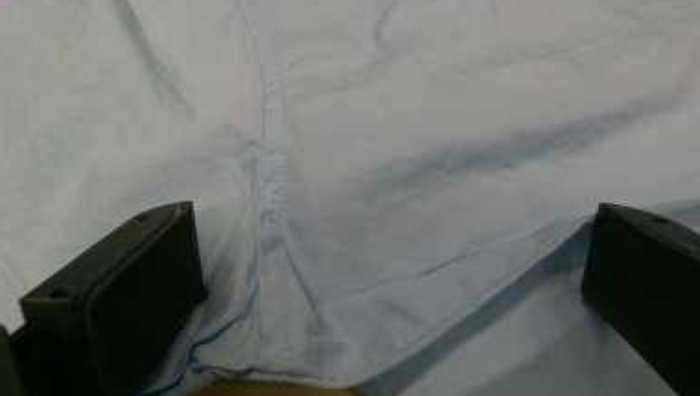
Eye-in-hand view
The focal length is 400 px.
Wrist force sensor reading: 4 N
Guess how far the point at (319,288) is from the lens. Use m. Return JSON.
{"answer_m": 0.090}
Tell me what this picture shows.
A close view of wrinkled light blue fabric with stitched seams, lying between two dark gripper fingers, with a bit of brown surface showing at the bottom.
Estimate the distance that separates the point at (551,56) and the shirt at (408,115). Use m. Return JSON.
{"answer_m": 0.060}
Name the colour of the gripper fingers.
The gripper fingers are black.
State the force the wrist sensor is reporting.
4 N
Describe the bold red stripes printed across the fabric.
The fabric has no red stripes; it is plain and pale.
